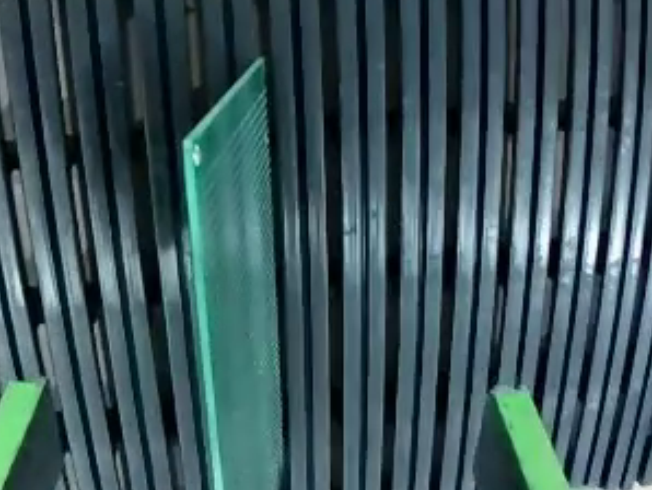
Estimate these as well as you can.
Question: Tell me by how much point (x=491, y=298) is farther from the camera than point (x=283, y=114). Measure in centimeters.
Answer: 3.0 centimetres

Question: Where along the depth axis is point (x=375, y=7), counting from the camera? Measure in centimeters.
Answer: 18.2 centimetres

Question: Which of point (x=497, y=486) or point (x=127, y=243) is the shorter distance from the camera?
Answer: point (x=497, y=486)

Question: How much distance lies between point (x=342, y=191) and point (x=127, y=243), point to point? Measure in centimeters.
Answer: 5.6 centimetres

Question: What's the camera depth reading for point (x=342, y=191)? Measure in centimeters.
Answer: 19.9 centimetres

